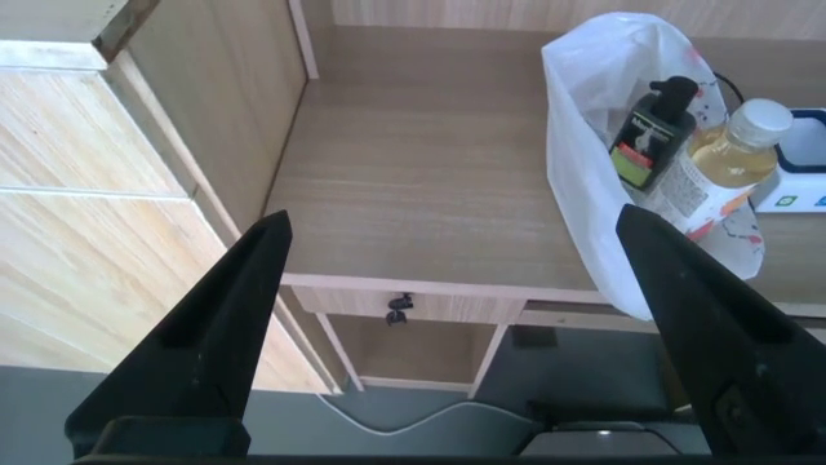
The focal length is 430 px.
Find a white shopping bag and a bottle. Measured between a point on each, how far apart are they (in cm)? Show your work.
White shopping bag: at (626, 51), depth ≈ 51.3 cm
Bottle: at (713, 175), depth ≈ 36.2 cm
Difference in the image plane ≈ 17.5 cm
Depth difference = 51.3 - 36.2 = 15.1 cm
Straight-line distance = sqrt(difference in the image plane^2 + depth difference^2) = sqrt(17.5^2 + 15.1^2) = 23.1 cm
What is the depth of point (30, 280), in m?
0.550
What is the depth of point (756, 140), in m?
0.334
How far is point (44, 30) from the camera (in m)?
0.249
